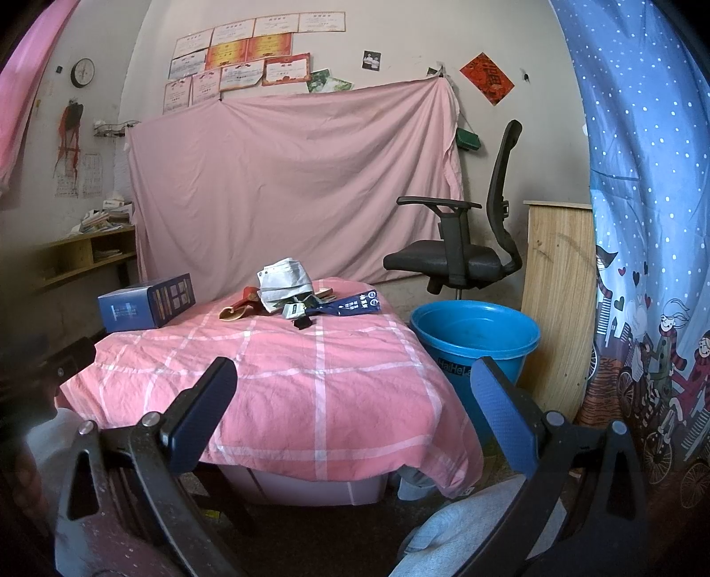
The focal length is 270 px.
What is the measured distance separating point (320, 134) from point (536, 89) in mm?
1602

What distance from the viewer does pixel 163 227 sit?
119.6cm

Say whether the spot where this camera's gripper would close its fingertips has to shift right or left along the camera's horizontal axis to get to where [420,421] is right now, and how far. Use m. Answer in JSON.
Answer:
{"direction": "right", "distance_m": 0.056}

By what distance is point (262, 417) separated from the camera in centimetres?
20.7

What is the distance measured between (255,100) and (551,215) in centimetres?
143.1

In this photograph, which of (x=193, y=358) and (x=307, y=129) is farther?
(x=307, y=129)

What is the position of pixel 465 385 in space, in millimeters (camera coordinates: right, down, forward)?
(186, 166, 388)

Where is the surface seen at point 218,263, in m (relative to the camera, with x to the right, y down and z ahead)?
(-0.688, -0.097, 1.310)

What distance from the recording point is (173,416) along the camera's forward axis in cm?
6.3

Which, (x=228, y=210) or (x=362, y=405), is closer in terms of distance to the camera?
(x=362, y=405)

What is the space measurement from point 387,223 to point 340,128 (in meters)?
0.555

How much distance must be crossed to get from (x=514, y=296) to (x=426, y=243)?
0.799m

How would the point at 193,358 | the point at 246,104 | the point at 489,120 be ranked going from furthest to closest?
the point at 489,120 → the point at 246,104 → the point at 193,358

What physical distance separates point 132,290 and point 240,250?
0.990 metres

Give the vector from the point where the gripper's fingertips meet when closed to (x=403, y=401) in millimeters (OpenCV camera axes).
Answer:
(45, 67, 87)

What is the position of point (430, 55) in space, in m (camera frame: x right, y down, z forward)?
(0.478, -1.357, 1.148)

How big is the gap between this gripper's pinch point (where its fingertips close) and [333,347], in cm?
18.9

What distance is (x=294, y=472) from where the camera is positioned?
0.176m

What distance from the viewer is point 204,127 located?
3.711 ft

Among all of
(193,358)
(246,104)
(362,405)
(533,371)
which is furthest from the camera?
(246,104)

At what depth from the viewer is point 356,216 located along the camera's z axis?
133.4 cm

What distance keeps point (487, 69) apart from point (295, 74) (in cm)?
121.0

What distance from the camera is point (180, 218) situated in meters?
1.210

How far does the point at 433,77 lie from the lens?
1152mm

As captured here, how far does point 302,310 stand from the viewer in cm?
40.7

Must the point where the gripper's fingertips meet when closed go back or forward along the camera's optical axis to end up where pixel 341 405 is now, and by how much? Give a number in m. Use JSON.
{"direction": "forward", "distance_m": 0.088}

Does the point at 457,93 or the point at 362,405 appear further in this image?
the point at 457,93
